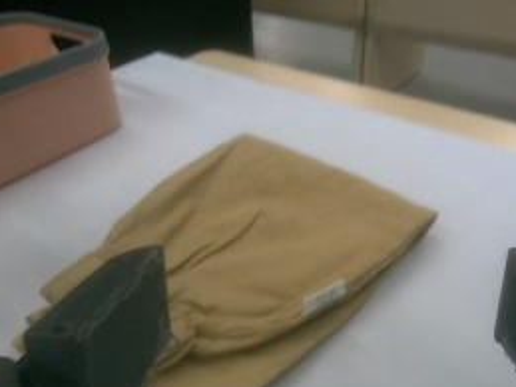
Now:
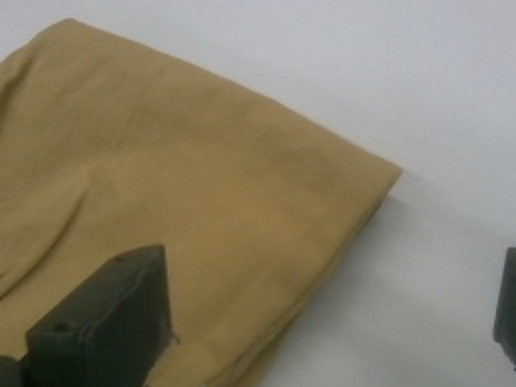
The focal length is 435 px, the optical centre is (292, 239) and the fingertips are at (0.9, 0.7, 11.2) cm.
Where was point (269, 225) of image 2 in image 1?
[363, 233]
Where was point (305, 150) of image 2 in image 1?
[385, 201]
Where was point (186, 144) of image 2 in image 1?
[315, 196]
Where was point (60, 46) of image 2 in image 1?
[247, 143]
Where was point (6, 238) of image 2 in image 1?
[213, 228]
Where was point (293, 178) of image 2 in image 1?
[379, 212]
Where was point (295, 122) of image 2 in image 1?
[380, 188]
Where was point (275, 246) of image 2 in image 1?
[370, 239]
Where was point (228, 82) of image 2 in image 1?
[342, 168]
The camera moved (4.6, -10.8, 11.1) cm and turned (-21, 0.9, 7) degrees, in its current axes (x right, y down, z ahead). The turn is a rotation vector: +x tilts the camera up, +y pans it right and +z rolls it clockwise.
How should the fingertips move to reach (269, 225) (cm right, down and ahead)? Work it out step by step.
In image 1: (363, 233)
Lens distortion: small
With the camera's turn undone = (363, 233) rotated by (21, -0.9, -7) degrees = (350, 56)
Shift in y = 56 − 225 = -169 px
Pixels from centre = 56 − 239 = -183 px
Depth = (focal length × move down − pixels from centre × move ahead) / shift = (435 × (-10.8) − (-183) × 11.1) / (-169) = (-4698 − (-2031.3)) / (-169) = -2666.7 / (-169) = 15.8 cm
Right of the camera = (x − centre x) × depth / focal length = (269 − 292) × 15.8 / 435 = -0.8 cm
Down from the camera = (y − centre y) × depth / focal length = (225 − 239) × 15.8 / 435 = -0.5 cm
From the fingertips = (right, down, depth) − fingertips = (-0.8, -0.5, 15.8) − (0.9, 0.7, 11.2) = (-1.7, -1.2, 4.6) cm
Between the fingers? no
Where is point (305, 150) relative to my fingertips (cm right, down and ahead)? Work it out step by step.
In image 1: (385, 201)
Lens distortion: small
With the camera's turn undone = (385, 201) rotated by (21, -0.9, -7) degrees = (371, 15)
Shift in y = 15 − 150 = -135 px
Pixels from centre = 15 − 239 = -224 px
Depth = (focal length × move down − pixels from centre × move ahead) / shift = (435 × (-10.8) − (-224) × 11.1) / (-135) = (-4698 − (-2486.4)) / (-135) = -2211.6 / (-135) = 16.4 cm
Right of the camera = (x − centre x) × depth / focal length = (305 − 292) × 16.4 / 435 = 0.5 cm
Down from the camera = (y − centre y) × depth / focal length = (150 − 239) × 16.4 / 435 = -3.4 cm
From the fingertips = (right, down, depth) − fingertips = (0.5, -3.4, 16.4) − (0.9, 0.7, 11.2) = (-0.4, -4.1, 5.2) cm
Between the fingers? no
